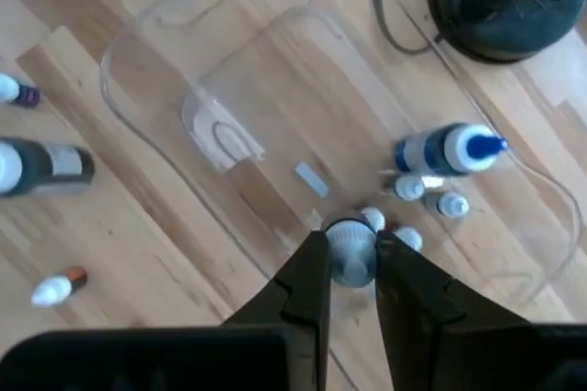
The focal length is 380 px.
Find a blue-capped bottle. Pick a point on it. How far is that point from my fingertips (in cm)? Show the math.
Where the fingertips would meet: at (354, 245), depth ≈ 10.9 cm
Blue-capped bottle: at (456, 150), depth ≈ 22.4 cm
Forward = object depth − fingertip depth = 22.4 − 10.9 = 11.5 cm
Right of the fingertips ≈ 7.1 cm
Down from the fingertips ≈ -3.6 cm
Distance = √(forward² + right² + down²) = √(11.5² + 7.1² + (-3.6)²) = 14.0 cm
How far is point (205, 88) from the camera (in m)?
0.29
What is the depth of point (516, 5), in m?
0.30
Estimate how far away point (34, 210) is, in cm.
27.9
